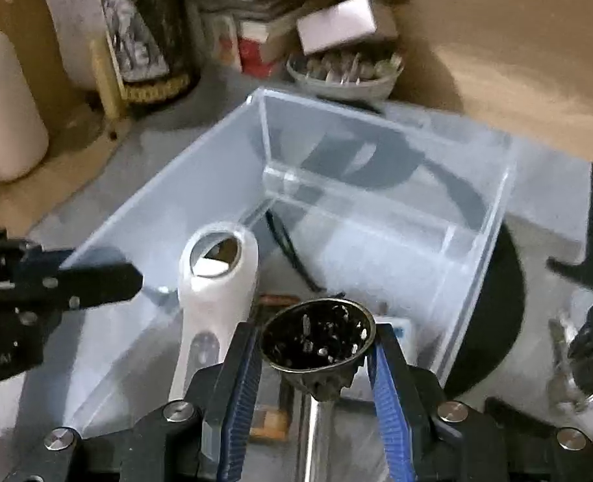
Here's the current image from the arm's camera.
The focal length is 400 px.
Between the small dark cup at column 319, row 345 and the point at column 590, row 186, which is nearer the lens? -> The small dark cup at column 319, row 345
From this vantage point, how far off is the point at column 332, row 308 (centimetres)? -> About 12.8 cm
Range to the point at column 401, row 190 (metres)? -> About 0.237 m
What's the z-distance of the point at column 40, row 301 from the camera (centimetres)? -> About 12.7 cm
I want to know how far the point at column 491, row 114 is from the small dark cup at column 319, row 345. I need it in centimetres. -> About 33.9 cm
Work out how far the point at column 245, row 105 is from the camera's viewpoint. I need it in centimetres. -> About 23.5 cm
